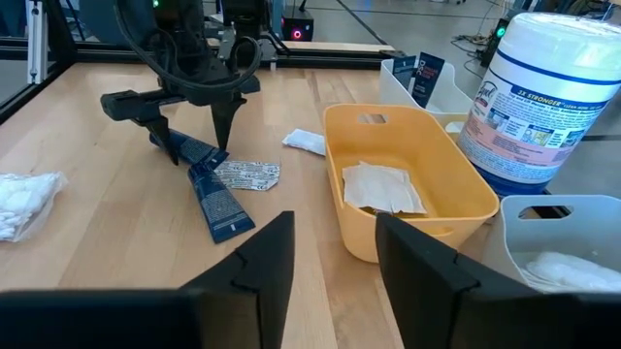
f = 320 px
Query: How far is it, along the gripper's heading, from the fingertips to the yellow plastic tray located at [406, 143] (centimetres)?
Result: 32.5
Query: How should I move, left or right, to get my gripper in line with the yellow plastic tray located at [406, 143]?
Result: right
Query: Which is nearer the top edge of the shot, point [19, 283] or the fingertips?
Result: the fingertips
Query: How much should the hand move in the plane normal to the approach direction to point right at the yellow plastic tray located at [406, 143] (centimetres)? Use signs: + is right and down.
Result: (12.2, 6.1)
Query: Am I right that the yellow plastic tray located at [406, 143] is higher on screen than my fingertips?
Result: yes
